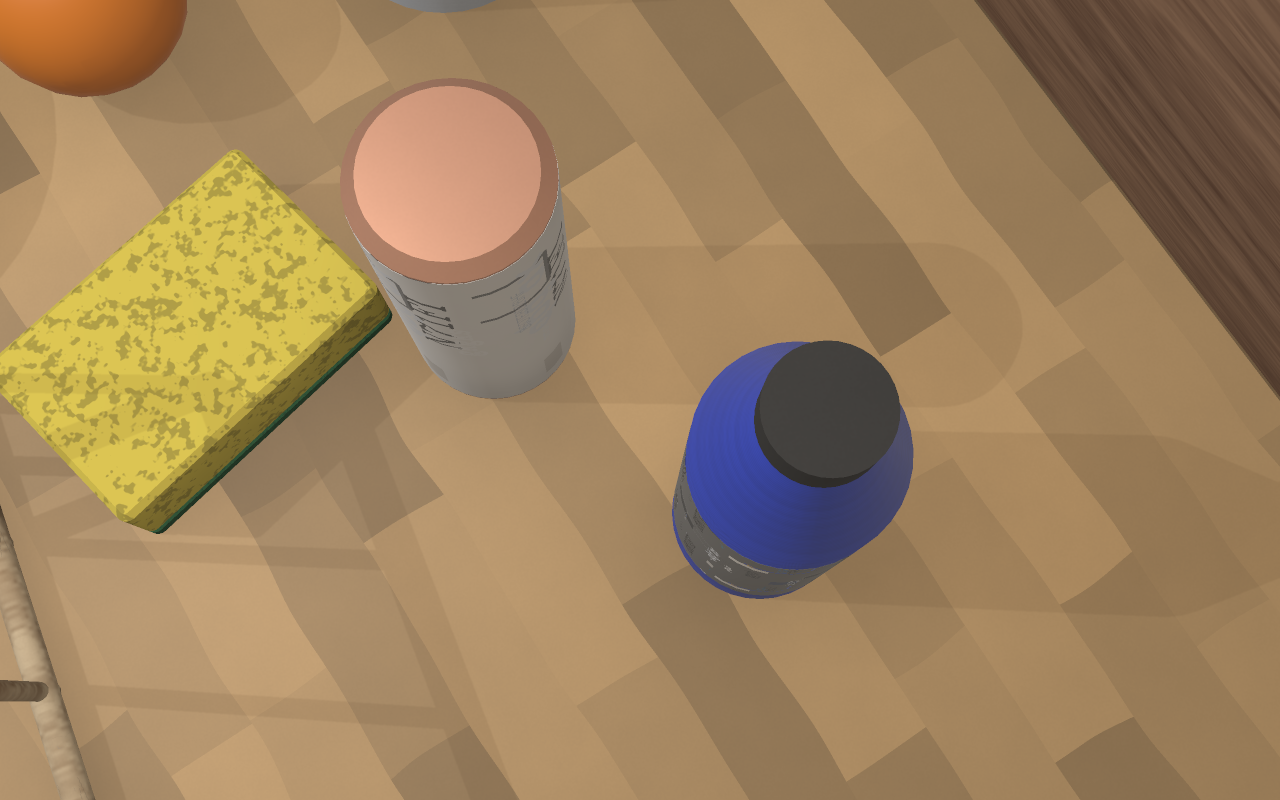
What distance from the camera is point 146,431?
1.379 ft

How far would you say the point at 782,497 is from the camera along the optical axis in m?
0.316

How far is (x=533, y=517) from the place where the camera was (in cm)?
44.9

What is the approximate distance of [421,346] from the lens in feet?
1.365

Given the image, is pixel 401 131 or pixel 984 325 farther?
pixel 984 325

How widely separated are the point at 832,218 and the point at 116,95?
25.1 centimetres

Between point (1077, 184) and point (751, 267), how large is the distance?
117mm

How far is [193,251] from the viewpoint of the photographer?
433 mm

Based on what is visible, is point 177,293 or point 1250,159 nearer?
point 177,293

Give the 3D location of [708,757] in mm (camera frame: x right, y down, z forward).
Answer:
(21, 112, 433)

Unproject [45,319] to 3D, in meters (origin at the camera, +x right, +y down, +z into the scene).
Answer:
(-0.184, -0.025, 0.427)

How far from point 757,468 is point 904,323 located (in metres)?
0.167

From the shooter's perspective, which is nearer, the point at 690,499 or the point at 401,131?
the point at 401,131

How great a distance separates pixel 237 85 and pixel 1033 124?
0.908 feet

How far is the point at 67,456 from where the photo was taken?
0.418 metres

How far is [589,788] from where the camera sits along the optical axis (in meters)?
0.431

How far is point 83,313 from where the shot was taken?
1.404ft
